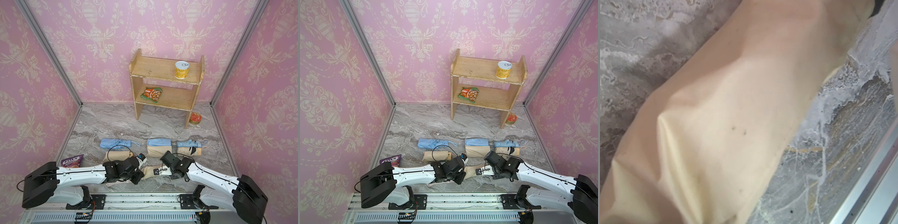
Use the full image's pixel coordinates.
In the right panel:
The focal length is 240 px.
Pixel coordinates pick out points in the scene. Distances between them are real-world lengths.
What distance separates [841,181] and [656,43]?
6.07 inches

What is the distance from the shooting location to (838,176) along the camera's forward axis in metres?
0.188

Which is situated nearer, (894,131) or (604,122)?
(604,122)

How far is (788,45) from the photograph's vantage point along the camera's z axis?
0.334ft

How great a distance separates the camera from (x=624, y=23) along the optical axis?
0.113 meters

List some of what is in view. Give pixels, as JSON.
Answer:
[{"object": "cream sleeve", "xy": [734, 86]}]

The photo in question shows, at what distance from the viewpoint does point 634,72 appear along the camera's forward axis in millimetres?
115

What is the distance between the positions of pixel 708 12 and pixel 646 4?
0.036m

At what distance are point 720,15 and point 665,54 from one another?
0.041 m

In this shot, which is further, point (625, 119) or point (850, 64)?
point (850, 64)

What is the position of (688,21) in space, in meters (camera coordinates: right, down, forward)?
(-0.034, -0.047, 0.132)

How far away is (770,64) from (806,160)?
0.306 ft

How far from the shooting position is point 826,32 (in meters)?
0.111

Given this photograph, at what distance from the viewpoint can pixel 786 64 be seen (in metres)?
0.101

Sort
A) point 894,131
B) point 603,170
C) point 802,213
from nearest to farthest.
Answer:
point 603,170
point 802,213
point 894,131

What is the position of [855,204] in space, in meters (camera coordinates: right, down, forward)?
(0.075, 0.063, 0.196)

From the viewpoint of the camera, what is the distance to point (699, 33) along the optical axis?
5.30 inches

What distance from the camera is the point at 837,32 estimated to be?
116 millimetres
